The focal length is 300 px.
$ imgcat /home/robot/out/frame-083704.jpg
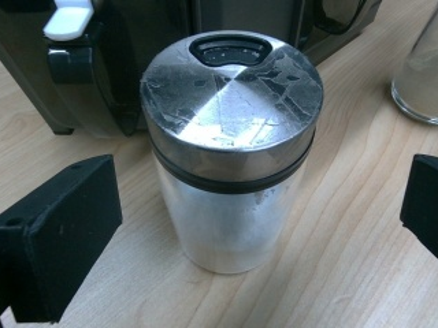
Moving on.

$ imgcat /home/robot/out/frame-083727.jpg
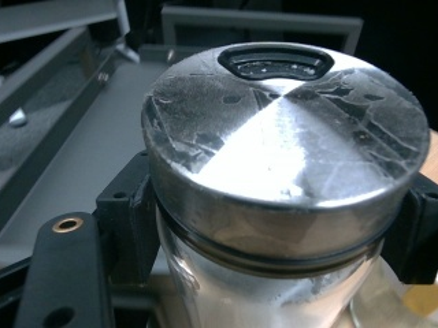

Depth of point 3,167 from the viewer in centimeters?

122.4 centimeters

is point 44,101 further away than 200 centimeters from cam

no

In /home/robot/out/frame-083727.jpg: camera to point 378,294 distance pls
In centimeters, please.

21.3 centimeters

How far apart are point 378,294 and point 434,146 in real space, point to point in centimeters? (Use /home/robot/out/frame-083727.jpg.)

28.3 centimeters

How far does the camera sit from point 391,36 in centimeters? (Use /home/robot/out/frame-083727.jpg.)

75.8 centimeters

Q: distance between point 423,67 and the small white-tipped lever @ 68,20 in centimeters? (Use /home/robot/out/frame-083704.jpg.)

21.0 centimeters

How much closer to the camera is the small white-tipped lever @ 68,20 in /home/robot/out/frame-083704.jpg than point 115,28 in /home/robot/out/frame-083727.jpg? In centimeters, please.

198.3 centimeters

